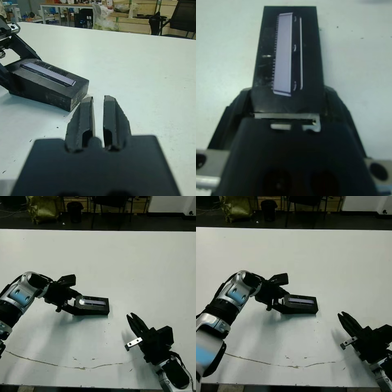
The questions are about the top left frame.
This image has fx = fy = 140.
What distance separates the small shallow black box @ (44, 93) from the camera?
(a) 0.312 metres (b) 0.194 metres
b
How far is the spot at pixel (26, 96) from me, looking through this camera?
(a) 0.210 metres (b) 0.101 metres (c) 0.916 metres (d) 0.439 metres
a
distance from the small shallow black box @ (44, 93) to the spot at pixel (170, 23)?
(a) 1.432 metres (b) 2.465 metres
b
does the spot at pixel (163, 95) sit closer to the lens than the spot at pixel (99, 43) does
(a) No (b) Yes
b
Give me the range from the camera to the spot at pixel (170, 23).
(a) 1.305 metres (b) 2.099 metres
b
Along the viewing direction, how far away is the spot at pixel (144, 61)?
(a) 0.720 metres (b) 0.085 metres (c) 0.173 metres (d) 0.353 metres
d
